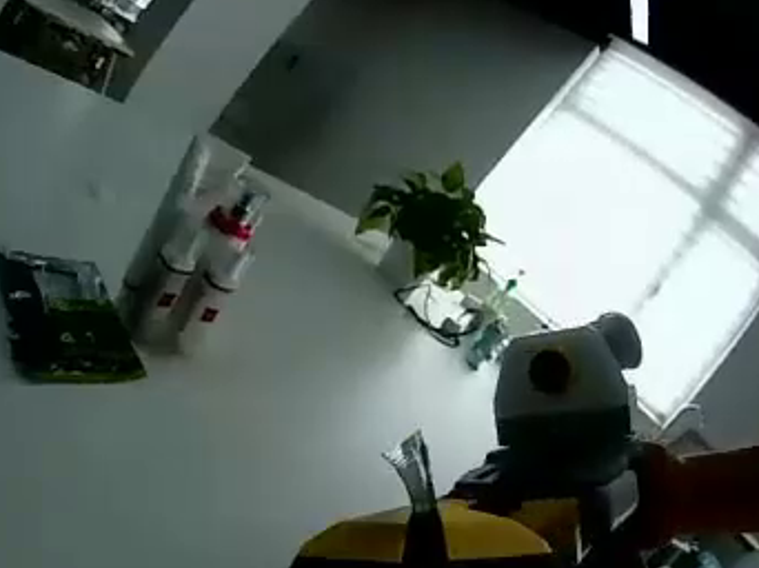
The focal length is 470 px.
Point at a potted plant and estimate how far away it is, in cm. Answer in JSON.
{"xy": [433, 218], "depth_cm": 124.8}
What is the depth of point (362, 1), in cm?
323.6
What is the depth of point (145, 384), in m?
0.328
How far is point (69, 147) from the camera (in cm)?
54.7
